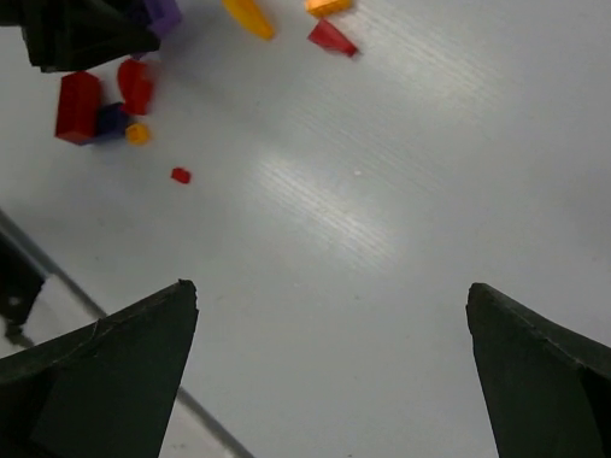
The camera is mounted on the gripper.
Looking at the image, are the gripper's fingertips to the left or to the right of the small red lego @ (325,34)? Right.
gripper moves left: farther from the purple lego @ (113,121)? No.
